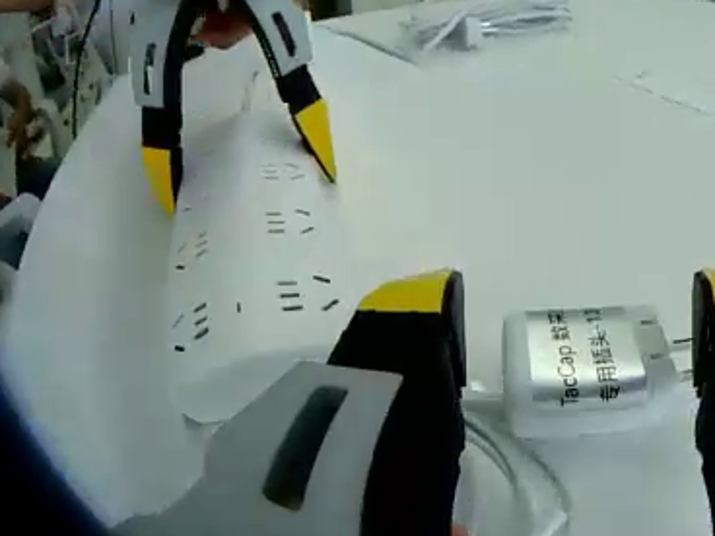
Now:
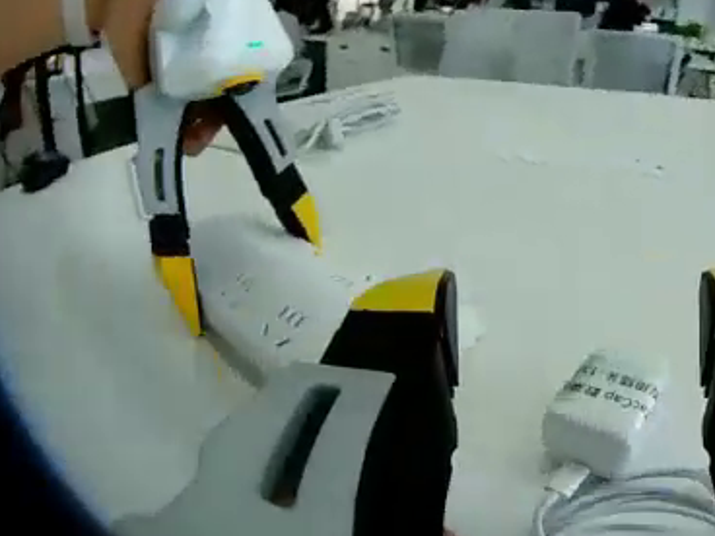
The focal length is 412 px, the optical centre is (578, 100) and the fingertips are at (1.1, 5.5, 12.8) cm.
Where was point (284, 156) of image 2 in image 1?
[293, 56]
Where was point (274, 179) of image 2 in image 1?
[283, 81]
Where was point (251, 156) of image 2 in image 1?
[267, 52]
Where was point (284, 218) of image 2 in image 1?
[296, 127]
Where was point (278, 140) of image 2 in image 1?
[289, 37]
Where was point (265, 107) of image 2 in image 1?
[275, 0]
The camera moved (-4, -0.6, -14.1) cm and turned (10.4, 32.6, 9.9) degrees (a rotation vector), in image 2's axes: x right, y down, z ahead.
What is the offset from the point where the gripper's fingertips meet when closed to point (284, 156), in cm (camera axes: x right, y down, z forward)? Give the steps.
In image 1: (293, 56)
Lens distortion: large, but it has little effect on this depth
Corrected for the turn = (293, 56) rotated by (-10.4, -32.6, -9.9) degrees = (-417, 271)
Parallax in x = -417 - 284 = -701 px
Pixels from centre = -417 - 578 = -995 px
Depth = (focal length * move right - pixels from centre * move ahead) / parallax = (412 * (-4) - (-995) * (-14.1)) / (-701) = (-1648 - 14029.5) / (-701) = -15677.5 / (-701) = 22.4 cm
Right of the camera: about -19.8 cm
Down from the camera: about 3.8 cm
From the fingertips = (right, down, depth) - fingertips = (-19.8, 3.8, 22.4) - (1.1, 5.5, 12.8) = (-20.9, -1.7, 9.6) cm
Between the fingers? no
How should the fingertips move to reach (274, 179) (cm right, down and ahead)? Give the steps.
In image 1: (283, 81)
Lens distortion: too large to triangulate
Depth by eye: about 20.3 cm
Right of the camera: about -19.0 cm
Down from the camera: about 5.0 cm
From the fingertips = (right, down, depth) - fingertips = (-19.0, 5.0, 20.3) - (1.1, 5.5, 12.8) = (-20.1, -0.5, 7.5) cm
Between the fingers? no
